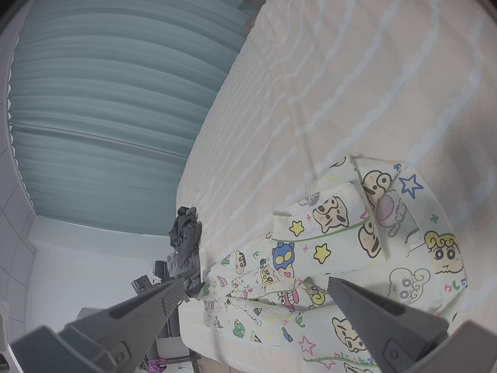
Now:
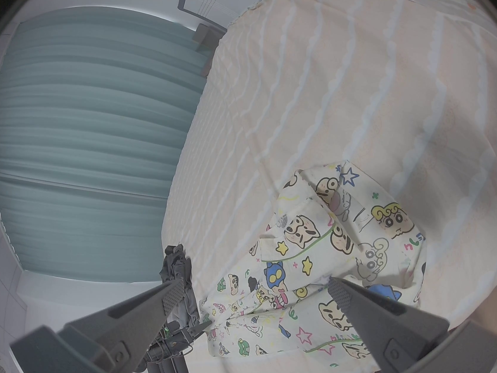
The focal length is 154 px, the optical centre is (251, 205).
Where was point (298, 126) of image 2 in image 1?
[357, 105]
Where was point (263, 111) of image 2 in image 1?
[313, 78]
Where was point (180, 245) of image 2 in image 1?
[194, 208]
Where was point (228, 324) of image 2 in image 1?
[228, 302]
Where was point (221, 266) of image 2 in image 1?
[233, 241]
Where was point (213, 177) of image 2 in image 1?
[241, 144]
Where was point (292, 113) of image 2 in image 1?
[352, 87]
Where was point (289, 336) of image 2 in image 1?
[290, 340]
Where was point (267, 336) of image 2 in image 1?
[266, 327]
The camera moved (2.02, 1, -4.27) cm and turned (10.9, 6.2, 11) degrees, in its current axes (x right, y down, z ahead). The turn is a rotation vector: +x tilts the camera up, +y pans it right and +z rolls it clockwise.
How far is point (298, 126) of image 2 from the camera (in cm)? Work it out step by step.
In image 1: (357, 105)
Lens distortion: too large to triangulate
Depth by eye ≈ 25.2 cm
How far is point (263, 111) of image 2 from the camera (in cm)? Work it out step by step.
In image 1: (313, 78)
Lens distortion: too large to triangulate
Depth by eye ≈ 32.6 cm
